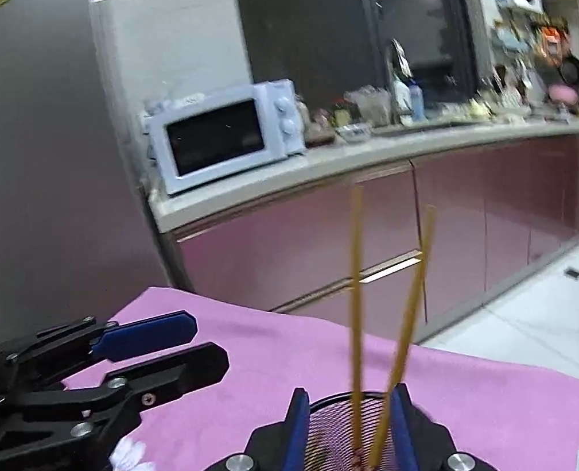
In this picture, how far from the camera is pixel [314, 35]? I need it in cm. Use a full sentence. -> From the viewpoint of this photo, pixel [314, 35] is 139.9 centimeters away.
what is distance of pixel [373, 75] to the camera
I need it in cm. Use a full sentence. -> Pixel [373, 75] lies at roughly 155.8 centimeters from the camera.
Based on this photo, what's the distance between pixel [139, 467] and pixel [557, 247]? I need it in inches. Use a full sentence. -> The 3D distance between pixel [139, 467] and pixel [557, 247] comes to 76.9 inches.
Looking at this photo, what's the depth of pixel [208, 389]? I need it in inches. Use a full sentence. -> The camera is separated from pixel [208, 389] by 12.5 inches.
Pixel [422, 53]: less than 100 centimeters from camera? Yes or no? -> No.
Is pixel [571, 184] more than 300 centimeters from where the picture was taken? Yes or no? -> No.
